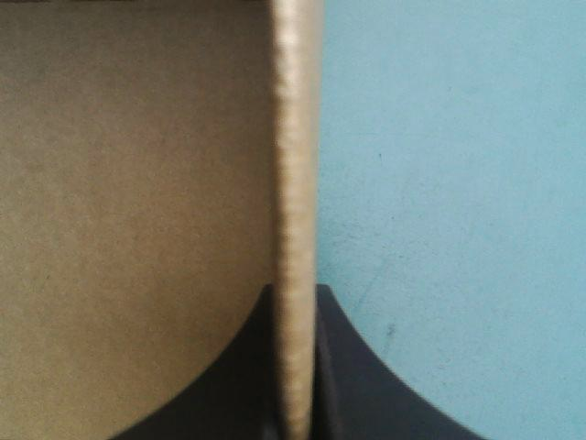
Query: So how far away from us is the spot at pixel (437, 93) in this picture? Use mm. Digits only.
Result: 401
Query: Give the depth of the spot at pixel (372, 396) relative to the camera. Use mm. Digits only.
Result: 71
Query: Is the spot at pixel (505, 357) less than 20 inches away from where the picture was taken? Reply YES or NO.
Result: YES
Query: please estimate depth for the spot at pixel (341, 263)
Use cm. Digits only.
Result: 37.0
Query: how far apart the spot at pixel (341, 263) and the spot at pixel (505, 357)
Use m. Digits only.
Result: 0.142
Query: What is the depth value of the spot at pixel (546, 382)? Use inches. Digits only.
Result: 13.5
